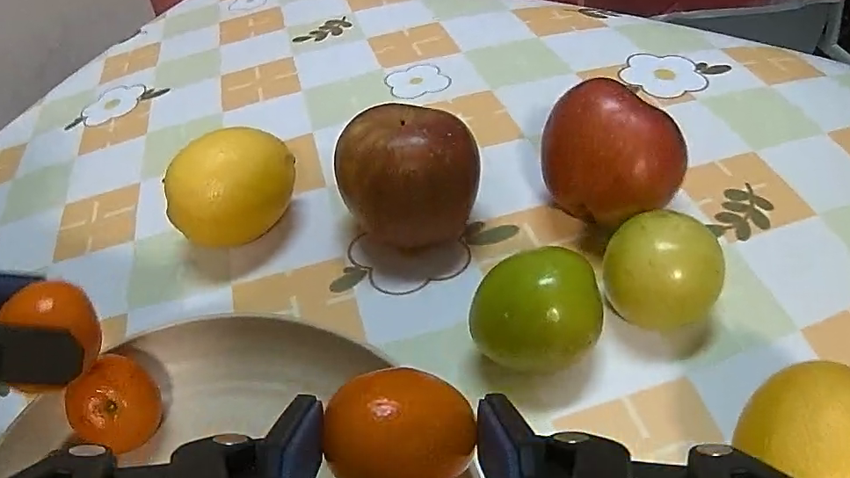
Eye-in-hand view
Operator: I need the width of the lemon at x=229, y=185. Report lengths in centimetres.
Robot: Approx. 6.2 centimetres.
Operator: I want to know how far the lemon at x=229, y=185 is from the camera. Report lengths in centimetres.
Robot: Approx. 29.0 centimetres.
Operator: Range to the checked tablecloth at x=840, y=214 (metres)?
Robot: Approx. 0.268 metres.
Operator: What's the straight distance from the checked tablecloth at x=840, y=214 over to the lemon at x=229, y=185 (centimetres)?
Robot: Approx. 29.4 centimetres.
